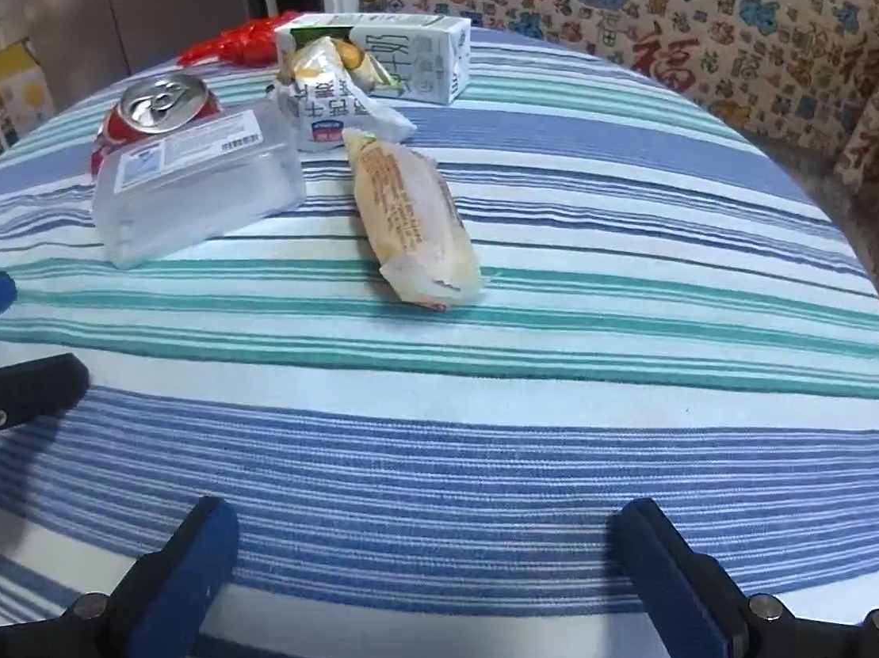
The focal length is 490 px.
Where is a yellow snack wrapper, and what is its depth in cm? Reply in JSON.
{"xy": [416, 232], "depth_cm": 13.9}
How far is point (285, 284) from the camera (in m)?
0.166
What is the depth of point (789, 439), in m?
0.123
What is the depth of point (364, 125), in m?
0.205
